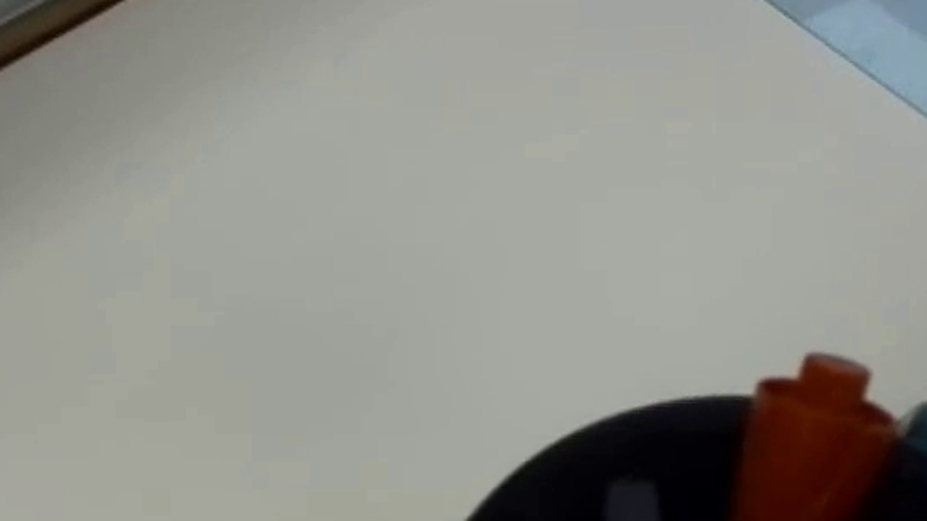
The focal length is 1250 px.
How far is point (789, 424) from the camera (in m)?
0.163
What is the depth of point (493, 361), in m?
0.286
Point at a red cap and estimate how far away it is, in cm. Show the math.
Location: (820, 431)
Edge pixels: (744, 444), (870, 486)
Apparent span = sqrt((870 - 744)^2 + (486 - 444)^2) = 133 px
True span: about 1.7 cm
Depth = focal length * true span / apparent span = 1250 * 1.7 / 133 = 16.0 cm
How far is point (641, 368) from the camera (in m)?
0.293
